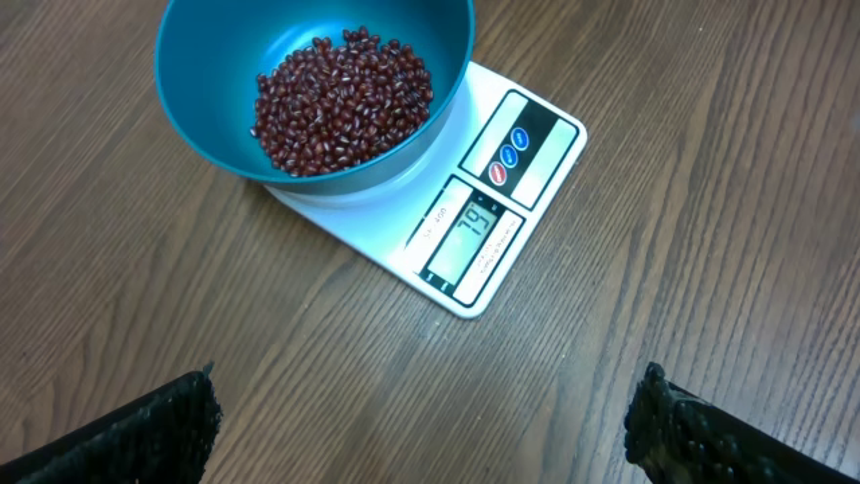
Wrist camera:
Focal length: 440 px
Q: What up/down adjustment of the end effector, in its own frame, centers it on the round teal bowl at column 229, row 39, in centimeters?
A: Up by 6.7 centimeters.
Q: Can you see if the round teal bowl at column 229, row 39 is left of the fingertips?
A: Yes.
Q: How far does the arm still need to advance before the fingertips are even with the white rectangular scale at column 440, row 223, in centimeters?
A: 18.3 centimeters.
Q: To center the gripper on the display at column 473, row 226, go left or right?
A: Right.
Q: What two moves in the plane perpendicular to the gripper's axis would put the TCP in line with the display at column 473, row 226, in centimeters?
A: Right by 2.7 centimeters, down by 4.0 centimeters.
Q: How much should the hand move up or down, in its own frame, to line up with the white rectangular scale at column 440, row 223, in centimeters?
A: Down by 3.9 centimeters.
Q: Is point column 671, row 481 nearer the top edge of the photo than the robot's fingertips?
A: No.
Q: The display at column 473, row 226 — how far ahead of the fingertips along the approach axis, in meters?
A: 0.182 meters.
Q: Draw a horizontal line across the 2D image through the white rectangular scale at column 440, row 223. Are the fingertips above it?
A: No.
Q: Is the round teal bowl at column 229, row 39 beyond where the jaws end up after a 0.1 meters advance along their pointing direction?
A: Yes.
